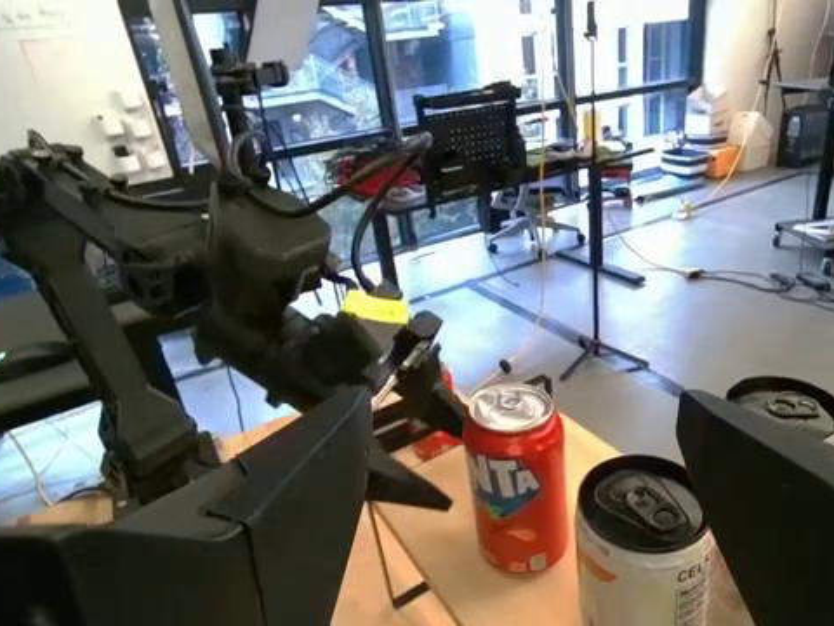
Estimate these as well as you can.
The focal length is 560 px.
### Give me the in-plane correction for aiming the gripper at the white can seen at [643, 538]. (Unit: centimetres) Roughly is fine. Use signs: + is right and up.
[5, -10]

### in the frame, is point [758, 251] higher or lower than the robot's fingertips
Higher

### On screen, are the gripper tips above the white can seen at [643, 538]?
Yes

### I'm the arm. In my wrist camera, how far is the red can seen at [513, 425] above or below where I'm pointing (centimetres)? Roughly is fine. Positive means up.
-13

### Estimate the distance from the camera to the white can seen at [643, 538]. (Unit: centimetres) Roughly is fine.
22

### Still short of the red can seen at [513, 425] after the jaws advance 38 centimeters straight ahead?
No

